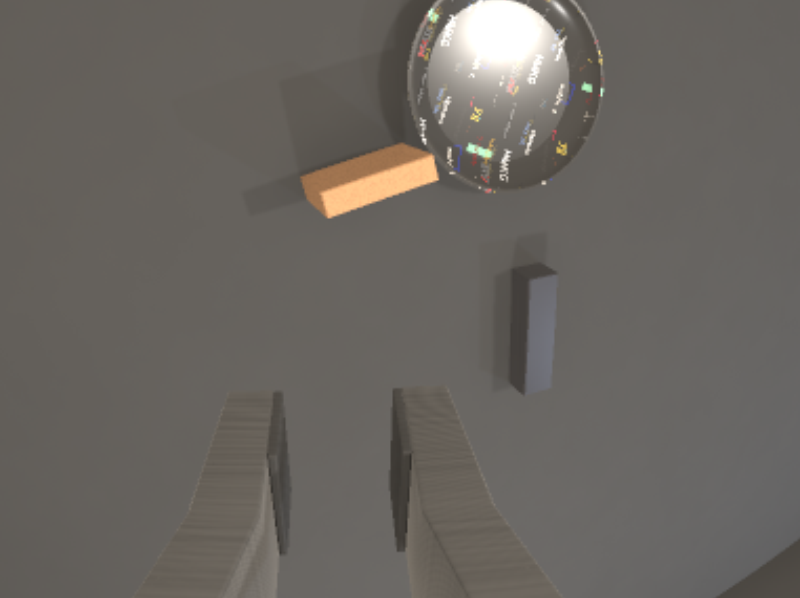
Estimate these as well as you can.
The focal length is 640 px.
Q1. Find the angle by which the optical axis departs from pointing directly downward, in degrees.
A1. 31

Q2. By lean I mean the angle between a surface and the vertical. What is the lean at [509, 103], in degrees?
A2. 90

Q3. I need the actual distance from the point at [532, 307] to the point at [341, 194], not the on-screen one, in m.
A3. 0.17

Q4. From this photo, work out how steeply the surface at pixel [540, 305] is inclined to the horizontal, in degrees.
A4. 1

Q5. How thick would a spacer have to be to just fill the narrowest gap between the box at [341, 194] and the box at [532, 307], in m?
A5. 0.11

